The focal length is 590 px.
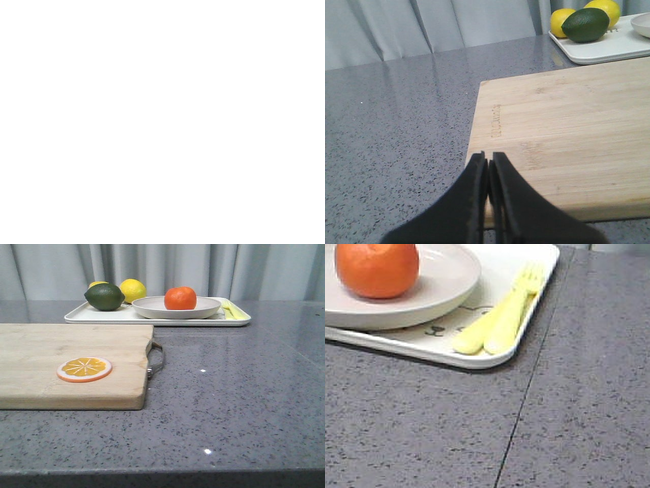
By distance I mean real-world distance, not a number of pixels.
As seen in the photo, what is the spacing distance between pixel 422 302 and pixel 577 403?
0.18 metres

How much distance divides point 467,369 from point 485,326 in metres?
0.05

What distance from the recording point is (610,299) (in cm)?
54.9

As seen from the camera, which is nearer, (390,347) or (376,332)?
(390,347)

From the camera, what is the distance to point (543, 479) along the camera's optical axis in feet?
1.10

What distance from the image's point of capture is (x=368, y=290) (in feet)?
1.62

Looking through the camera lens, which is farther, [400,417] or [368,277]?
[368,277]

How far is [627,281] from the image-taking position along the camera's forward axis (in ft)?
1.93

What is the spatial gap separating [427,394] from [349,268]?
0.493ft

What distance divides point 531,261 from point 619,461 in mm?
304

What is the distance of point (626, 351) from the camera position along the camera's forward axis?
0.47 meters

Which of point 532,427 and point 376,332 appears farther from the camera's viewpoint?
point 376,332

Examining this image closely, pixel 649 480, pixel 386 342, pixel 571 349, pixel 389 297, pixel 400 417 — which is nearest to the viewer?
pixel 649 480

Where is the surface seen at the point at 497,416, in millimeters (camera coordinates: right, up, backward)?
(7, -33, -384)

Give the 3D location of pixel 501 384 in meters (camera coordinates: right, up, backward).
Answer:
(0.010, -0.013, -0.418)

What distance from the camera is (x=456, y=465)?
340 millimetres

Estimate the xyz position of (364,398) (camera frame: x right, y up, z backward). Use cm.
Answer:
(-8.2, -2.2, -39.2)

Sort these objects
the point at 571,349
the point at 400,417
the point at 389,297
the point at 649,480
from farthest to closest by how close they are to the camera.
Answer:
the point at 389,297 > the point at 571,349 > the point at 400,417 > the point at 649,480

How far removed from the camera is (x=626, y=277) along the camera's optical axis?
0.60m

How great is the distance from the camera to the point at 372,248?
0.48 meters

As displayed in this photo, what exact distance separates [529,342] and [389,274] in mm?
128

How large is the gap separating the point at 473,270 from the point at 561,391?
0.18 meters

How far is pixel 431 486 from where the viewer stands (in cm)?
32.4
